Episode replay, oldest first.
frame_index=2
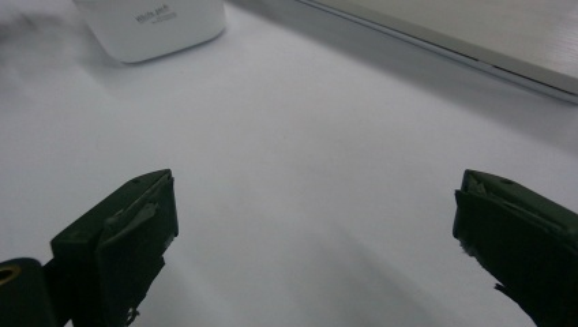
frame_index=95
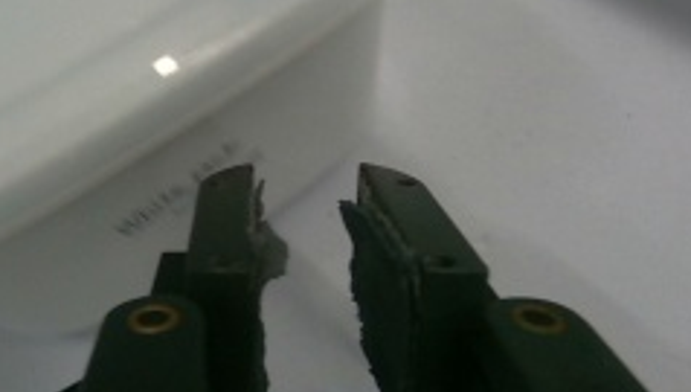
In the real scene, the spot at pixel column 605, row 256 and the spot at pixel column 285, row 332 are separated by 6.8 cm, point to point.
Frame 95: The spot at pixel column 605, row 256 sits 14.0 cm from the camera.
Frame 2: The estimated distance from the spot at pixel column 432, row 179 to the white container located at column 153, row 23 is 22.2 cm.
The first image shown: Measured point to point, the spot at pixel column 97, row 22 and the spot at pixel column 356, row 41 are 19.6 cm apart.
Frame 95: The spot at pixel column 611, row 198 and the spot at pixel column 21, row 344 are 12.8 cm apart.
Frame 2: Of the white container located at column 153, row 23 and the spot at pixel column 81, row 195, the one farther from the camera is the white container located at column 153, row 23.
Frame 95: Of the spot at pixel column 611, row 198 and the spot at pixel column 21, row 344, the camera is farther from the spot at pixel column 611, row 198.
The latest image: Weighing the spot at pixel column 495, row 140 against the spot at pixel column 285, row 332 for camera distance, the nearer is the spot at pixel column 285, row 332.
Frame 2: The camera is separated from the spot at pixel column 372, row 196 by 15.5 cm.
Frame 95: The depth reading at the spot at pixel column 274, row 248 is 13.8 cm.
